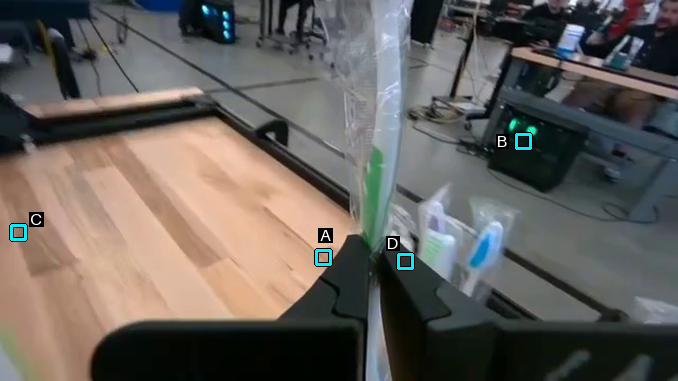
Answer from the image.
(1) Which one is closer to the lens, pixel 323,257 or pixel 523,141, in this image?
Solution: pixel 323,257
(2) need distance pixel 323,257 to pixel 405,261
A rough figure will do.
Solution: around 36cm
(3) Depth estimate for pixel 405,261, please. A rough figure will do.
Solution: around 8cm
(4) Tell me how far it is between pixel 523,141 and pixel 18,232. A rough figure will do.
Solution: around 284cm
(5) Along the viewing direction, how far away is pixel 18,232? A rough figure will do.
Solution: around 39cm
